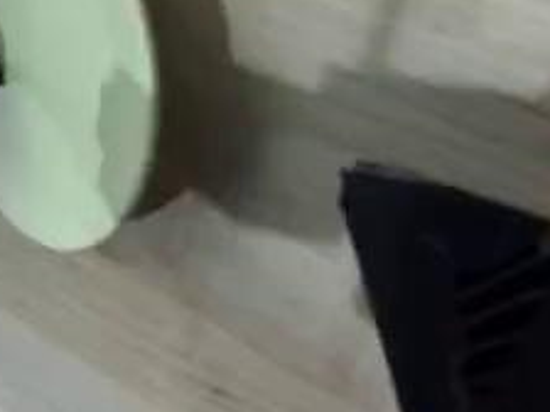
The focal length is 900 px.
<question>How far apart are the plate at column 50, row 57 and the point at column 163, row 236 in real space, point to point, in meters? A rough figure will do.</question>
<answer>about 0.07 m</answer>
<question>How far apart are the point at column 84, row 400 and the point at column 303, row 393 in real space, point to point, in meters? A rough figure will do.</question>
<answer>about 0.09 m</answer>
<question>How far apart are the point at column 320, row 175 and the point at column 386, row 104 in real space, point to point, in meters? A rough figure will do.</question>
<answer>about 0.03 m</answer>
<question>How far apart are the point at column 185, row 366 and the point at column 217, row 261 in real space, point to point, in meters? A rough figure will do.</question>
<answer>about 0.04 m</answer>
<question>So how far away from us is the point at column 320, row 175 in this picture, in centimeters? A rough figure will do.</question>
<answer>about 26 cm</answer>
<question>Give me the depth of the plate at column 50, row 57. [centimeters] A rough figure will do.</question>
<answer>about 27 cm</answer>
